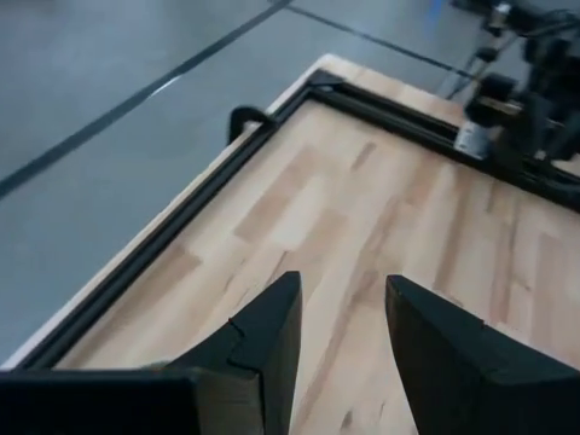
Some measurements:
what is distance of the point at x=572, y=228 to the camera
~2.0 ft
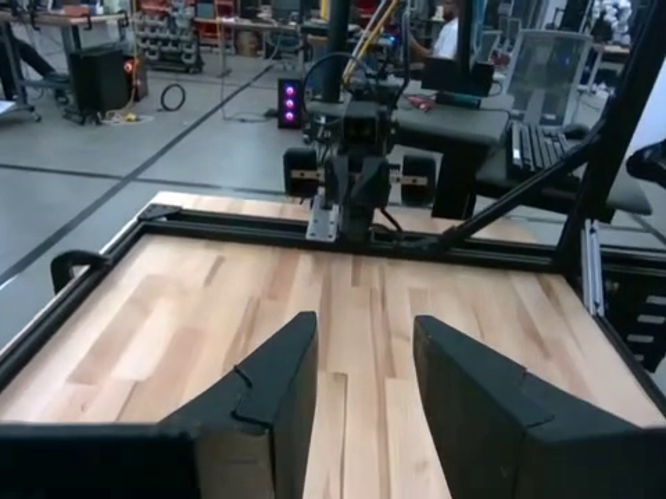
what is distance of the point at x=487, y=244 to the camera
~2.6 ft
